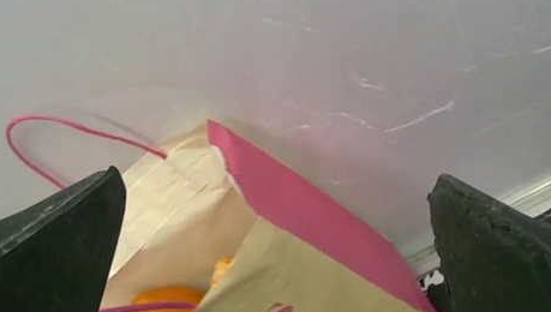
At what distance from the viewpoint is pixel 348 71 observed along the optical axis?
369mm

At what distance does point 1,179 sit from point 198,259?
0.173 metres

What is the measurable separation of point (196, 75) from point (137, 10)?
62 millimetres

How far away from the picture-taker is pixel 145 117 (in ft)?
1.196

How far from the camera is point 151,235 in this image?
1.404 ft

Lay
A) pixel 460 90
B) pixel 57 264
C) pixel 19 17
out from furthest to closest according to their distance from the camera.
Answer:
pixel 460 90 > pixel 19 17 > pixel 57 264

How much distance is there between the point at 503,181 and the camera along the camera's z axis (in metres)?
0.511

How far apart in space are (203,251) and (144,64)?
192 millimetres

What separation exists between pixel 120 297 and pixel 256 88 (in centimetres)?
22.7

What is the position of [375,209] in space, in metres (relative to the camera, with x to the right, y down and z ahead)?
(0.096, 0.051, 0.507)

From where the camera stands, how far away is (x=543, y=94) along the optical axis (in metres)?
0.429

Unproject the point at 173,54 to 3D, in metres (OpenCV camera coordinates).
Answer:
(-0.065, -0.065, 0.330)

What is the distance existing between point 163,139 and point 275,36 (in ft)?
0.381

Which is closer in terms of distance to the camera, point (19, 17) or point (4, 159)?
point (19, 17)

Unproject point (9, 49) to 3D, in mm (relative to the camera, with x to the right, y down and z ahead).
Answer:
(-159, -63, 305)

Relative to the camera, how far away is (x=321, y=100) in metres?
0.385

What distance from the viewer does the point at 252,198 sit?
0.307m

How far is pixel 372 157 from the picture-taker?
17.65 inches

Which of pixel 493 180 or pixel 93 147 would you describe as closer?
pixel 93 147

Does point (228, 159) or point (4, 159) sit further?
point (4, 159)

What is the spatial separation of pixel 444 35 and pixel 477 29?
0.025m

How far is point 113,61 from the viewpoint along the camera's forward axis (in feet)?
1.066

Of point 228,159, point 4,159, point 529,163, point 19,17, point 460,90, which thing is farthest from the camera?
point 529,163
